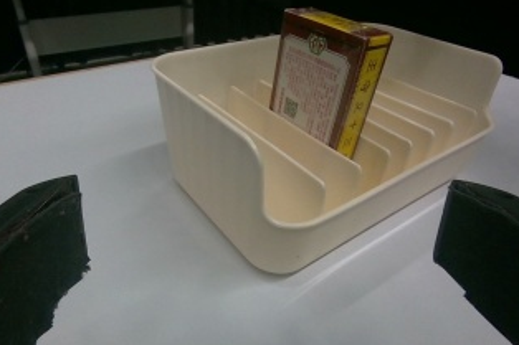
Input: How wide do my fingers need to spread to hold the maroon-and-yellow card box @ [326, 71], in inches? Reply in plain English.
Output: The width across the maroon-and-yellow card box @ [326, 71] works out to 2.5 in.
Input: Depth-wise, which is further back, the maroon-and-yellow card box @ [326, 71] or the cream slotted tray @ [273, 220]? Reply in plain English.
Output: Between the maroon-and-yellow card box @ [326, 71] and the cream slotted tray @ [273, 220], the object deeper in the scene is the maroon-and-yellow card box.
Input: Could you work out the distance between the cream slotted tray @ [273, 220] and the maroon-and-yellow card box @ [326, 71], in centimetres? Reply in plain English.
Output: The 3D distance between the cream slotted tray @ [273, 220] and the maroon-and-yellow card box @ [326, 71] comes to 9.7 cm.
